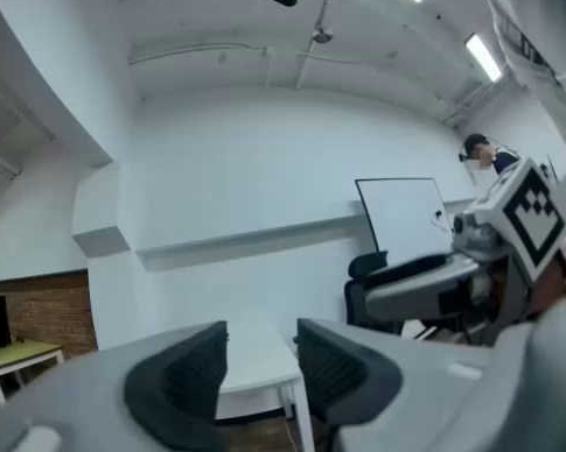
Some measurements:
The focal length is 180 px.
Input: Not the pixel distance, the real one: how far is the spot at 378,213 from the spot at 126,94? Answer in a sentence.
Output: A string stretched from the spot at 378,213 to the spot at 126,94 would measure 2212 mm.
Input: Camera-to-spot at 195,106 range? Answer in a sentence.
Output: The distance between the camera and the spot at 195,106 comes out to 1307 mm.
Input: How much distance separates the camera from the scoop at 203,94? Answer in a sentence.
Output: This photo doesn't show any scoop.
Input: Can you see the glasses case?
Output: no
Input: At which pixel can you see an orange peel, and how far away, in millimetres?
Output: I don't see the orange peel anywhere in the frame.
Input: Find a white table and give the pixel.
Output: 258,376
